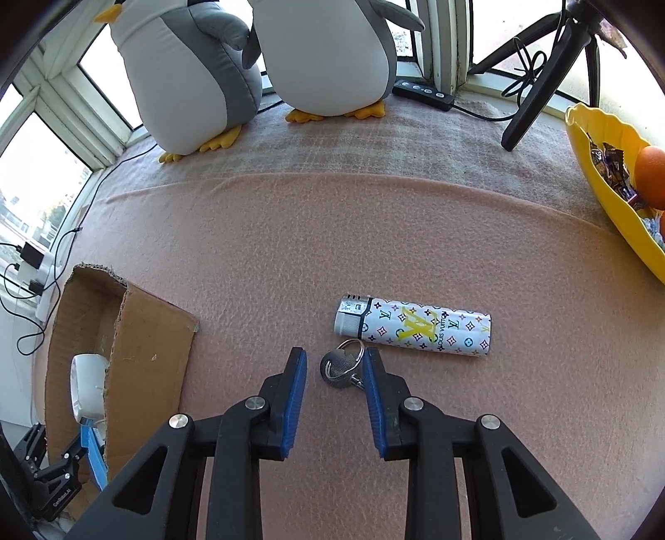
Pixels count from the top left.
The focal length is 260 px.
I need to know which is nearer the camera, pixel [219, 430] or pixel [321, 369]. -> pixel [219, 430]
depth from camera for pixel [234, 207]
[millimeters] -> around 196 mm
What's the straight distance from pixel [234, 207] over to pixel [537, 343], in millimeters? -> around 237 mm
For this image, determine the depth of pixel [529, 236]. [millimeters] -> around 131 mm
